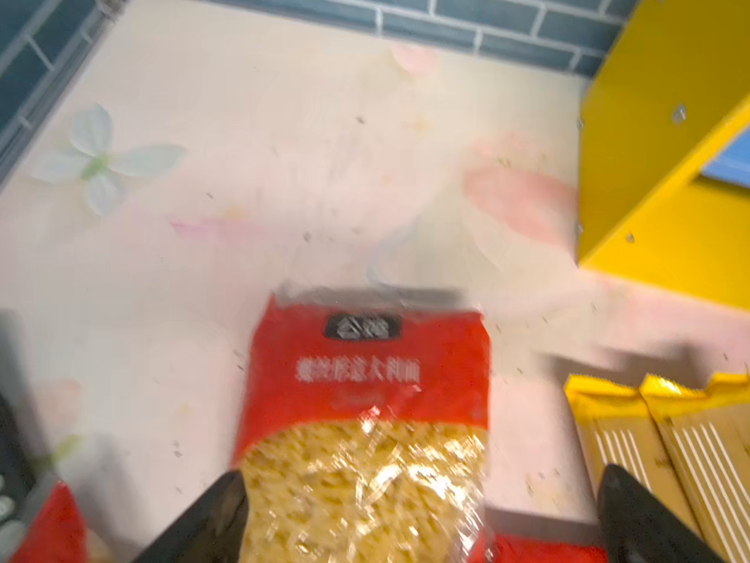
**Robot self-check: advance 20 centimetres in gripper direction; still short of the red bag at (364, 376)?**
no

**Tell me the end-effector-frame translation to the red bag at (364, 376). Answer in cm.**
3.1 centimetres to the left; 8.4 centimetres down; 12.5 centimetres forward

